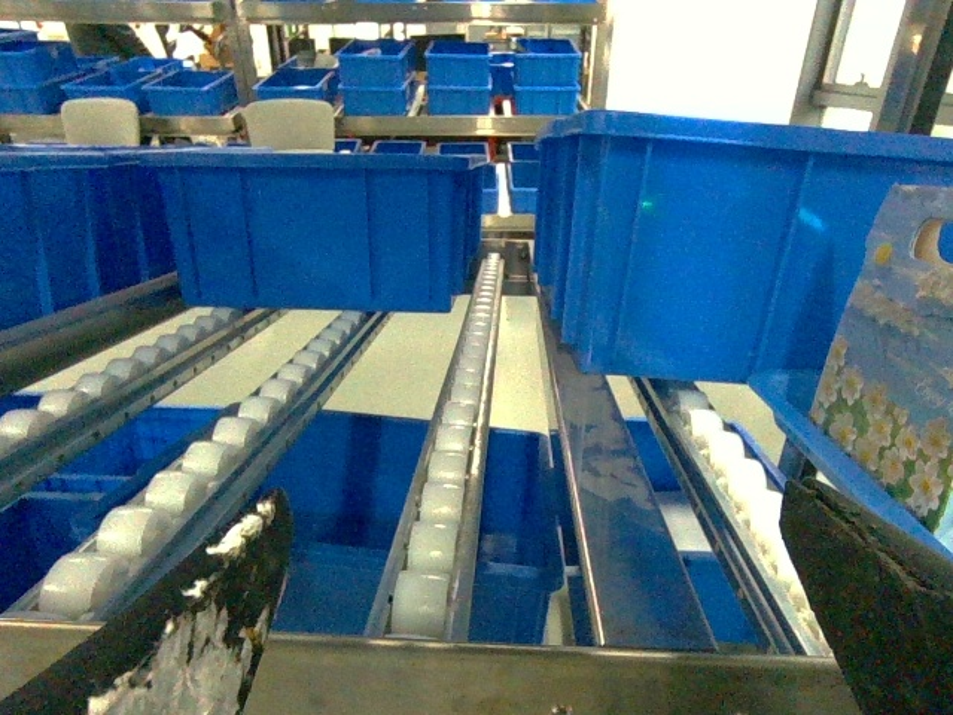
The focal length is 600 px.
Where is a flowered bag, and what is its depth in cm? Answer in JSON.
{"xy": [894, 389], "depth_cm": 28.4}
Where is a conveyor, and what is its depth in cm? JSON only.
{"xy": [447, 493], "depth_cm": 32.1}
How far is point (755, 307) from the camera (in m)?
0.400
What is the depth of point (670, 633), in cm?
23.0
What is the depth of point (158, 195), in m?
0.701
